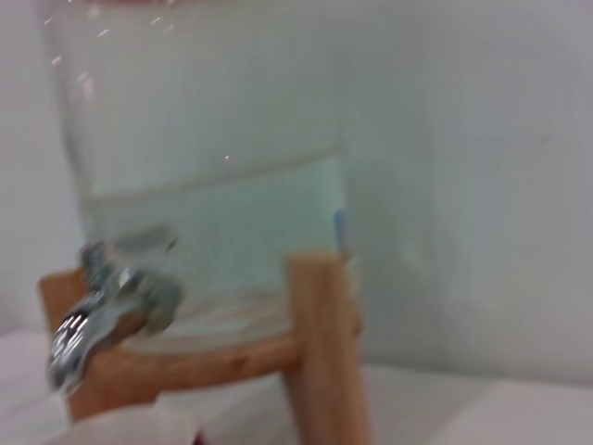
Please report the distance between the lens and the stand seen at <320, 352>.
25.2 cm
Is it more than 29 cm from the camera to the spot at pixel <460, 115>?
Yes
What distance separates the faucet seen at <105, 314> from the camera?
24.6 cm
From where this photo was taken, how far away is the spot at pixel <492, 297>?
40.2 cm
